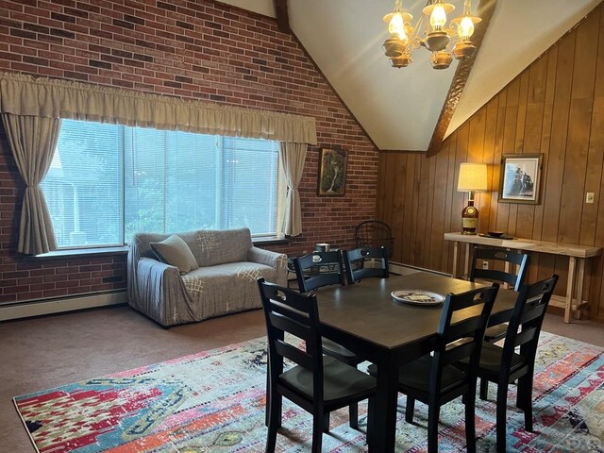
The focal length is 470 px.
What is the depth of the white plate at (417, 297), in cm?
263.3
